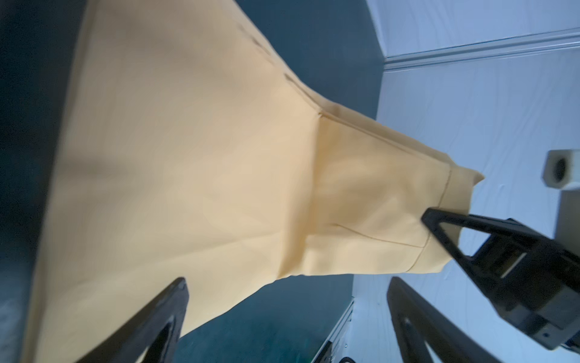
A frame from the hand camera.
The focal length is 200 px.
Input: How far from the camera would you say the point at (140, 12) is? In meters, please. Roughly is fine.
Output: roughly 0.12 meters
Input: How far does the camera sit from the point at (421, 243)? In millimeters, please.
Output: roughly 224 millimeters
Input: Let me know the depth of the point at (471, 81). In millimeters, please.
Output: roughly 531 millimeters
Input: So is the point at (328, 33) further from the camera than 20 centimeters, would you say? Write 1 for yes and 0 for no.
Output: 1
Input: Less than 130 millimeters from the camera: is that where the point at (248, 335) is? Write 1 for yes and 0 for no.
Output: 0
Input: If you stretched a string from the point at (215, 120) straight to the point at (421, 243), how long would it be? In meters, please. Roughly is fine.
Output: roughly 0.24 meters
